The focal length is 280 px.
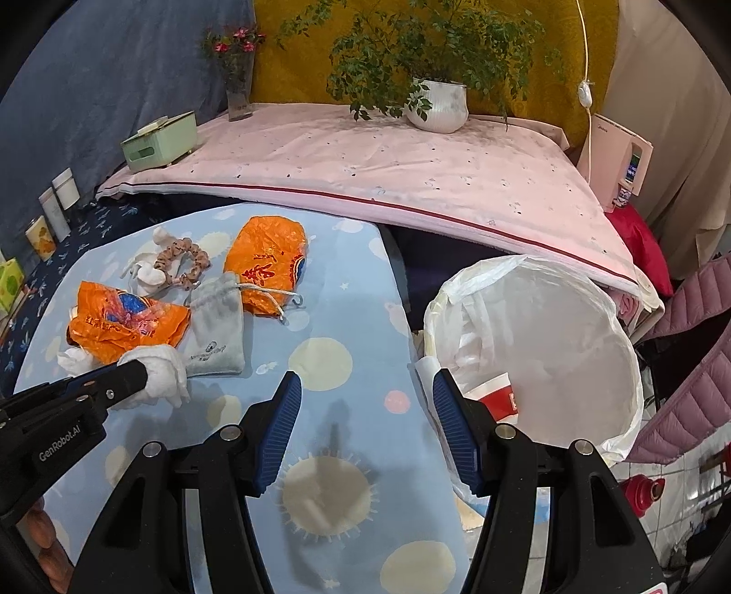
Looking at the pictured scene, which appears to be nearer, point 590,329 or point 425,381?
point 425,381

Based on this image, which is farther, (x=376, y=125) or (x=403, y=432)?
(x=376, y=125)

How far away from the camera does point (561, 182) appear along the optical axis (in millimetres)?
456

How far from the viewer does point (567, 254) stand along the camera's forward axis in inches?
11.38

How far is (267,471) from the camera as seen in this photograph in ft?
0.222

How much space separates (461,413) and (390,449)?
0.115 metres

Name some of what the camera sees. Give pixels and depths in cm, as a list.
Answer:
- white-lined trash bin [548, 328]: 32.0 cm
- grey drawstring pouch [215, 328]: 23.3 cm
- tissue [162, 369]: 14.0 cm

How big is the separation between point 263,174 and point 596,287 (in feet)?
1.601

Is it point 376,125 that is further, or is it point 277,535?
point 376,125

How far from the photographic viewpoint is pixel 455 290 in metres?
0.262

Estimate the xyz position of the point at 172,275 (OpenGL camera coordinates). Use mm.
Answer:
(-238, 29, -290)

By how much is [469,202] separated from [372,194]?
12.7cm

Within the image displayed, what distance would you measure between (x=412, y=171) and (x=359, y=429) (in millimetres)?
372

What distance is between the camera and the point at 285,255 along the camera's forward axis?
0.294 metres

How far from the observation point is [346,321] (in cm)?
25.5

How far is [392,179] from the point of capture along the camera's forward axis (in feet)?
1.244

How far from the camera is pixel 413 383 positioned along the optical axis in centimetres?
21.2

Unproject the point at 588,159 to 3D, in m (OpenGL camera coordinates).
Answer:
(0.551, 0.348, -0.478)
